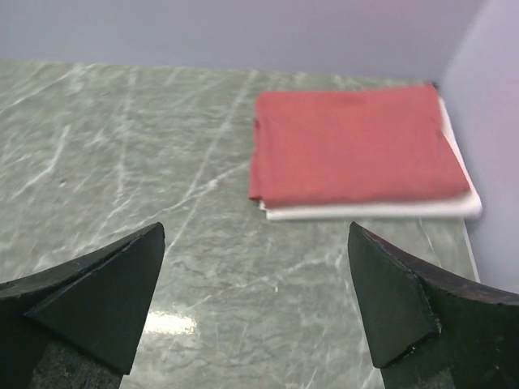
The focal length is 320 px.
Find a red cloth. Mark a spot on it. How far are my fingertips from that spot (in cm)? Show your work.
Where the fingertips would meet: at (254, 232), depth ~ 14.9 cm
Red cloth: at (332, 147), depth ~ 47.0 cm
Forward = object depth - fingertip depth = 47.0 - 14.9 = 32.1 cm
Right of the fingertips ~ 10.4 cm
Down from the fingertips ~ -8.5 cm
Straight-line distance = sqrt(forward**2 + right**2 + down**2) = sqrt(32.1**2 + 10.4**2 + (-8.5)**2) = 34.8 cm
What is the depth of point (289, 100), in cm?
50.8
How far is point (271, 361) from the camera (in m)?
0.365
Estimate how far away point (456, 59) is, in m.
0.564
